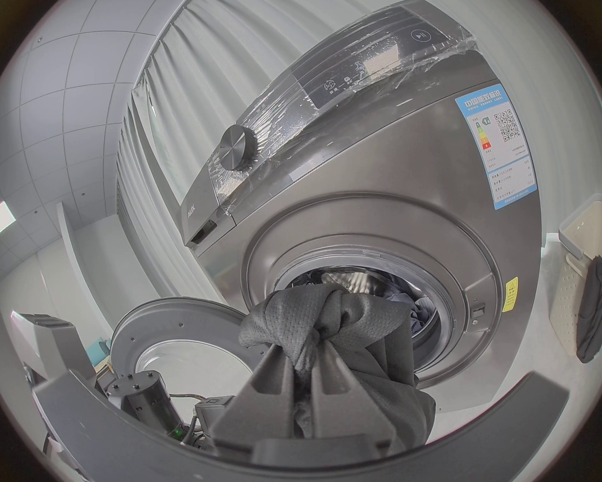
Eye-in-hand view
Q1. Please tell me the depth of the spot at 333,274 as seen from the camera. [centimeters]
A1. Around 60.0 cm.

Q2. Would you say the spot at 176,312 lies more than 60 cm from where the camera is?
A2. No

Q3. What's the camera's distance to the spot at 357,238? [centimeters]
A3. It's about 19.3 cm away.

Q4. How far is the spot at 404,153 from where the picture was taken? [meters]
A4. Roughly 0.127 m from the viewpoint.

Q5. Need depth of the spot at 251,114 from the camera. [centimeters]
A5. Close to 17.4 cm.

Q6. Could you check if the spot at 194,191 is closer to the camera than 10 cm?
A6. No

